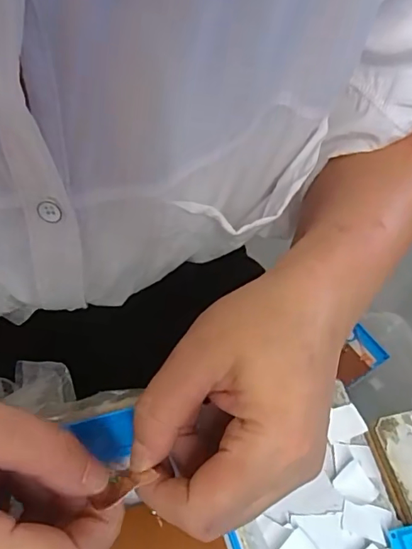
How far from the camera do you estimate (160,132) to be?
0.737 ft

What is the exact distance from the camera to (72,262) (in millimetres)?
244

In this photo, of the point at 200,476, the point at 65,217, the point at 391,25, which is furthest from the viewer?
the point at 391,25

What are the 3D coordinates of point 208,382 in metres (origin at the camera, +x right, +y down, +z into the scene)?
(0.001, 0.044, 0.192)

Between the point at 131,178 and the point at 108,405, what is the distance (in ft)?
0.381

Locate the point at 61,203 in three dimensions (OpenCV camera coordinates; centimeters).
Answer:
(-6.5, -3.0, 22.4)

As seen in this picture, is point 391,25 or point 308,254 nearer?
point 308,254

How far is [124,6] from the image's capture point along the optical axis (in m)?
0.199

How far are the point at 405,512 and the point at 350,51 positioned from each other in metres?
0.246

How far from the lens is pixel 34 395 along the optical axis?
257 mm

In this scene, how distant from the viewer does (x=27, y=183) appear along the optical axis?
221 mm

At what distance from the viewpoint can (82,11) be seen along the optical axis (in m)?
0.196

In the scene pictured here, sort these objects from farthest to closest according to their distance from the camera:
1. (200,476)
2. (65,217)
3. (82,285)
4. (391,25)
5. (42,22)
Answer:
(391,25) > (82,285) > (65,217) > (42,22) > (200,476)

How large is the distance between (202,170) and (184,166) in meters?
0.015

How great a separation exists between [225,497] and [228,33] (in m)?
0.179

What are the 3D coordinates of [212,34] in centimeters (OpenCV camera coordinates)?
(0.1, -9.0, 21.3)

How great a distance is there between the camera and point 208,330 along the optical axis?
0.652 ft

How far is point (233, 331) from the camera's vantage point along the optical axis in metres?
0.194

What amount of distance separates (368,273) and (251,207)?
9.3 centimetres

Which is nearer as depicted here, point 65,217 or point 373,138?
point 65,217

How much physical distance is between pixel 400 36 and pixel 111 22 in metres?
0.160

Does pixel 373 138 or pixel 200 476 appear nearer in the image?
pixel 200 476

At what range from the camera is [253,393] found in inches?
7.14
